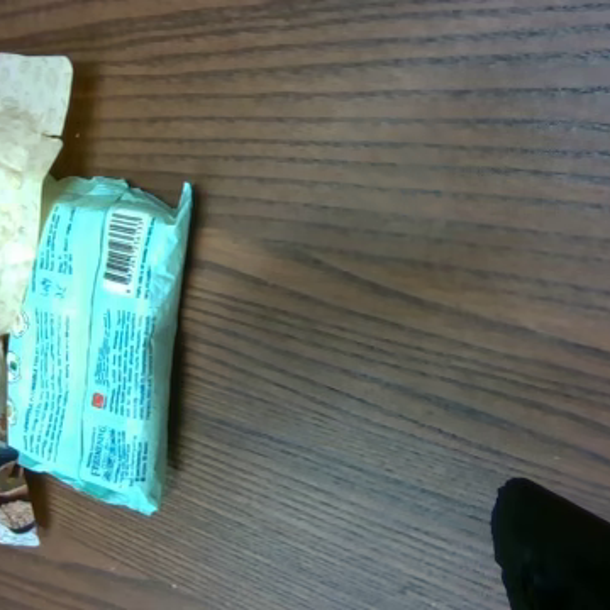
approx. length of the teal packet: 122 millimetres
